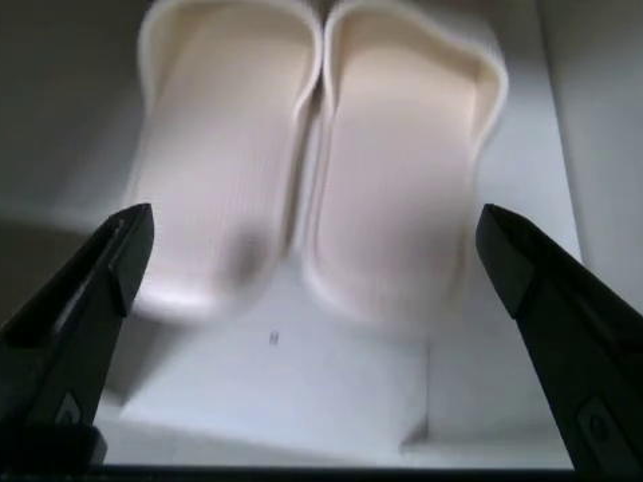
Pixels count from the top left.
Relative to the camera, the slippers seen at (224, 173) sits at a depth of 176 mm.
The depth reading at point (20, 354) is 68 mm.
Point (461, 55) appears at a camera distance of 204 mm.
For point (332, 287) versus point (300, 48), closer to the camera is point (332, 287).
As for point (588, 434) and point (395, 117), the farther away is point (395, 117).
